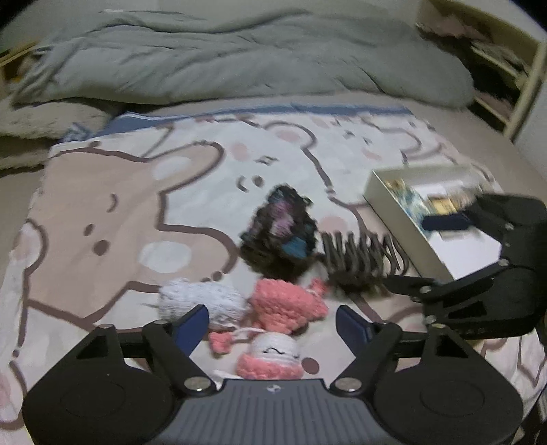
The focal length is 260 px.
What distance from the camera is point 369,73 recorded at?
2.222 feet

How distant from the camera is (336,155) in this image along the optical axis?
0.439 metres

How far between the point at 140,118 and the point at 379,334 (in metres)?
0.565

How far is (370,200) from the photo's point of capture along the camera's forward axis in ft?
1.204

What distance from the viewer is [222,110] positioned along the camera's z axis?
0.508m

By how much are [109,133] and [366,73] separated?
0.796 metres

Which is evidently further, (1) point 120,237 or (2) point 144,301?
(1) point 120,237

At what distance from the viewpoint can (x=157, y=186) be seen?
351mm

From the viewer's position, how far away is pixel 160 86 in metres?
0.489

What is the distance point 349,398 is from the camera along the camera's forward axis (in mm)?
55

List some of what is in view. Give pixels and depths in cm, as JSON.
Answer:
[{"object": "pink-and-white doll", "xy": [273, 348], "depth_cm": 19.2}]

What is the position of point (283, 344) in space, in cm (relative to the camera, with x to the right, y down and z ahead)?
(0.8, 7.7, 19.8)

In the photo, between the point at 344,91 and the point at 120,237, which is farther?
the point at 344,91

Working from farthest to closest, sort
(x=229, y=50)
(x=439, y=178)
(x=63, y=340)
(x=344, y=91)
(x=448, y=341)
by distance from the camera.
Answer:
(x=344, y=91), (x=229, y=50), (x=439, y=178), (x=63, y=340), (x=448, y=341)

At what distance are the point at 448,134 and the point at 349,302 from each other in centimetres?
76.0

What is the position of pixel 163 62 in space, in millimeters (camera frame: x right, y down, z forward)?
(-273, -467, 463)

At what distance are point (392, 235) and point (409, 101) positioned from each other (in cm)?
77.3

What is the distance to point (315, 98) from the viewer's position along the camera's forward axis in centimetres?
63.2
